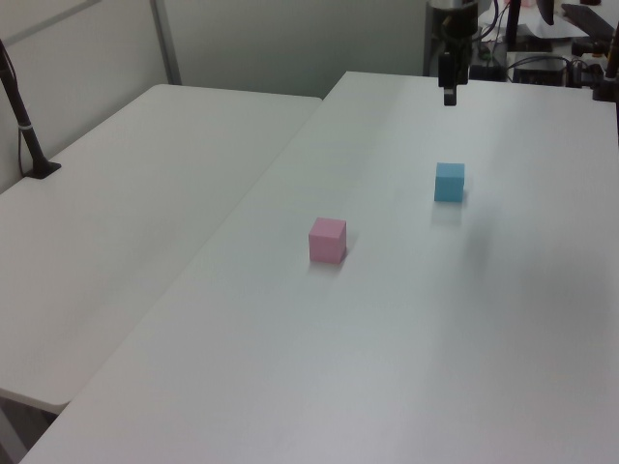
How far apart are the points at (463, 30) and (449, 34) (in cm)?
2.4
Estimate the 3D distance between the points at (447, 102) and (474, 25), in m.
0.137
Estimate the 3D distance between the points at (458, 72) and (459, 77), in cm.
9.7
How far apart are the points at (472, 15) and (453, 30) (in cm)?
3.9
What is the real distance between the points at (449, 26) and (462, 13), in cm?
3.0
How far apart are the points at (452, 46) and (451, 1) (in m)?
0.079
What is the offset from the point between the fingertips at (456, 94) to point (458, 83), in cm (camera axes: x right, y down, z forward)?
1.2, -2.8, 3.2
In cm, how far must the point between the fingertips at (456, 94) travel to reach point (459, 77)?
4.6
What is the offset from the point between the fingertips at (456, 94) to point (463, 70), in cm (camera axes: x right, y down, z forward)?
1.6, -4.9, 1.2
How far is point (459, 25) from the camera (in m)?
0.997
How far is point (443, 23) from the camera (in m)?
1.003
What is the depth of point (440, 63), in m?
1.012
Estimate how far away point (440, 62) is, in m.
1.012
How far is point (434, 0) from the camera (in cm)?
98.6
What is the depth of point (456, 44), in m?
1.021
